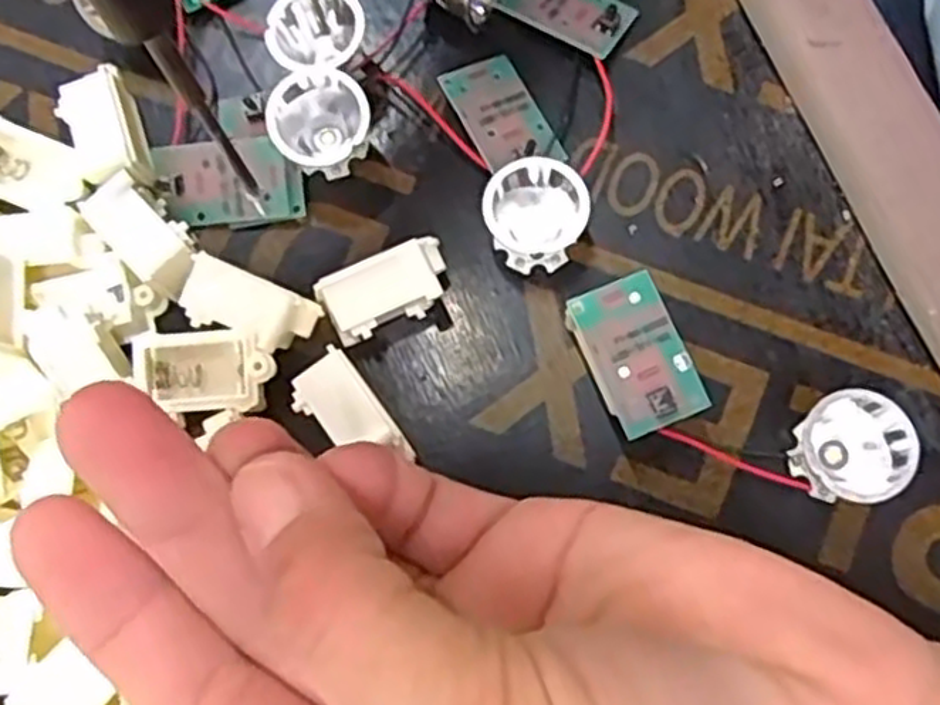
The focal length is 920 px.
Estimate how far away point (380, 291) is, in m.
0.201
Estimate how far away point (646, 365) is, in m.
0.194
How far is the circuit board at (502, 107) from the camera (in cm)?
22.2
